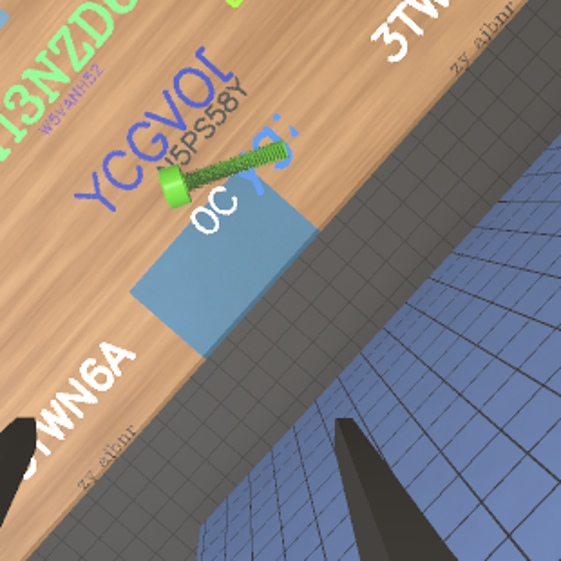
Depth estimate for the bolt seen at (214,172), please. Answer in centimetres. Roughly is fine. 24 cm
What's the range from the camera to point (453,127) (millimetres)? 866 mm
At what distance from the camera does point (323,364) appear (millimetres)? 893 mm
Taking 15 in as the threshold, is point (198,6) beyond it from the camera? no
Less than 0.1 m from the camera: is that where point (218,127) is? no
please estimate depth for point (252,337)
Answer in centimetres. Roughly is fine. 88 cm
